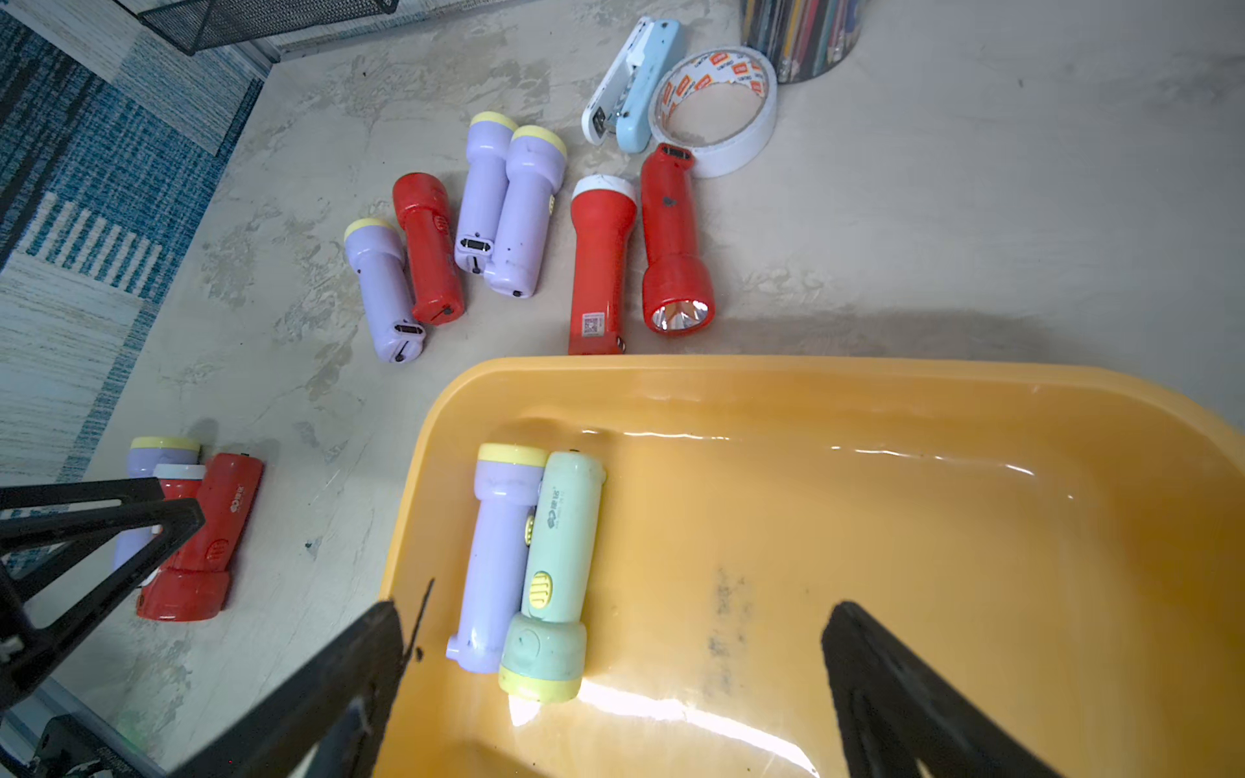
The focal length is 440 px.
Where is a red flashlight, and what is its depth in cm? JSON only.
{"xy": [676, 277], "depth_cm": 26.9}
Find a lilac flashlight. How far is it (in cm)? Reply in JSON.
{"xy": [508, 468], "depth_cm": 26.4}
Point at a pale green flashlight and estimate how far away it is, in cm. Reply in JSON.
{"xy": [546, 638], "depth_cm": 23.4}
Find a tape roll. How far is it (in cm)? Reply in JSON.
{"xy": [733, 63], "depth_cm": 32.9}
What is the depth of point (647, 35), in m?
0.348
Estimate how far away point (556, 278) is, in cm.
35.0
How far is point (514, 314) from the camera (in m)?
0.353
